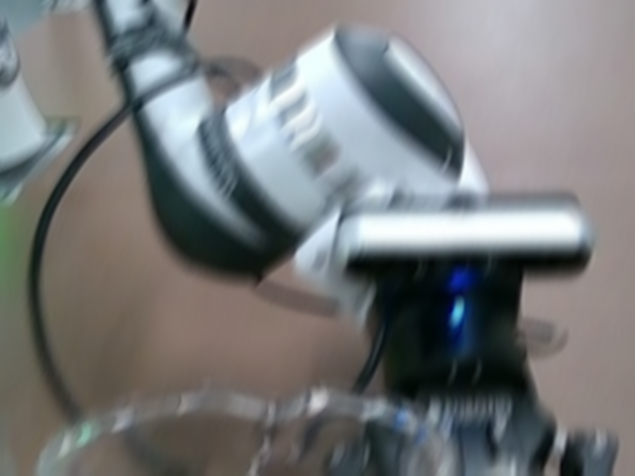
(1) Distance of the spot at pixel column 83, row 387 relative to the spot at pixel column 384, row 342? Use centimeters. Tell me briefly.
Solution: About 34.8 cm, straight-line.
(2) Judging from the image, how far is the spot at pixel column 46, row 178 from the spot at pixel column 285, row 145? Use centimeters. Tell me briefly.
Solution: Roughly 63.3 cm.
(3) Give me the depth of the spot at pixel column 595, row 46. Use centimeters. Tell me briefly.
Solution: Roughly 118.2 cm from the viewpoint.
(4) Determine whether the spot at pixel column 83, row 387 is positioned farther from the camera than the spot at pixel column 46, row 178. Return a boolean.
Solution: false
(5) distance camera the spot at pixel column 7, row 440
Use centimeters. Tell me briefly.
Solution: Roughly 62.3 cm from the viewpoint.
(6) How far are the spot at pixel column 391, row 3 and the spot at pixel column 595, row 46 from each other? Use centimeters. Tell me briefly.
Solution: Close to 38.2 cm.
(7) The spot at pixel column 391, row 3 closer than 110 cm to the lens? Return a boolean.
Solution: false
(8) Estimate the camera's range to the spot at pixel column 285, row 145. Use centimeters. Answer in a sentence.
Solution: It's roughly 41.5 cm from the lens.
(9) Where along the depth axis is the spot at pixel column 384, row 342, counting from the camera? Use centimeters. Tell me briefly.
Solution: Looks like 39.3 cm.
